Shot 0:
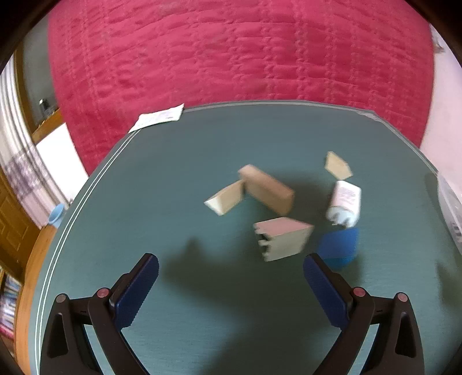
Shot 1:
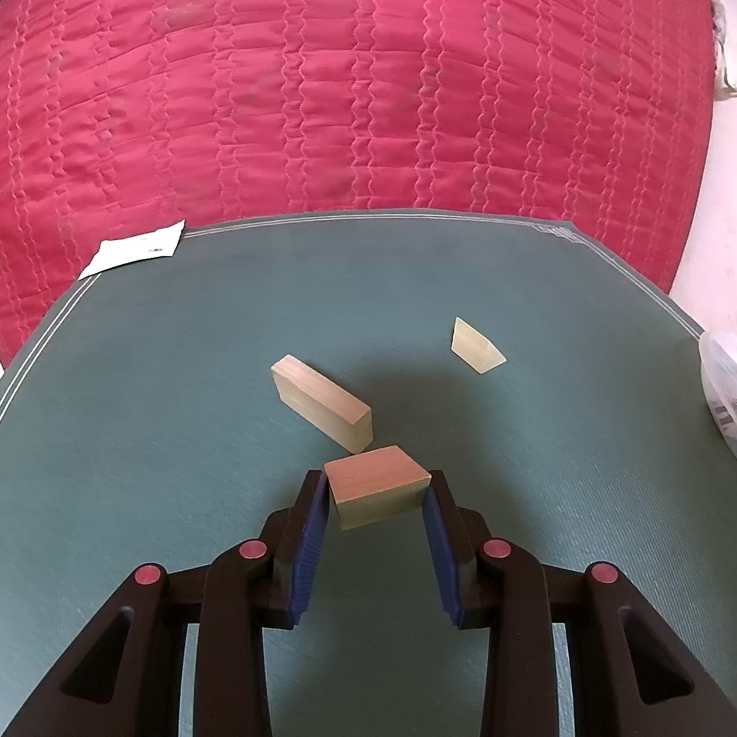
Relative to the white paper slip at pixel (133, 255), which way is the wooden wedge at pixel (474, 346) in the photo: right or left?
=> right
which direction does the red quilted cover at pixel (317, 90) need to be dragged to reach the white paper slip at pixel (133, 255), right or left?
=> left
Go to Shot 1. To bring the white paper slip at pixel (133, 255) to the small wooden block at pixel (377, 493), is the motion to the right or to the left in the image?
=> right
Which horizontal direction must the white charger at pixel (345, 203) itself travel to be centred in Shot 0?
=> left
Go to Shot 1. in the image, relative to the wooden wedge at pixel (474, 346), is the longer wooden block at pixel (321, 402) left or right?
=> left
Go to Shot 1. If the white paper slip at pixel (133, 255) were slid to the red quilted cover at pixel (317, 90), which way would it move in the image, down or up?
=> up
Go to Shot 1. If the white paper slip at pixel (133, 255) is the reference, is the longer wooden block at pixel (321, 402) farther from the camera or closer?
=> closer
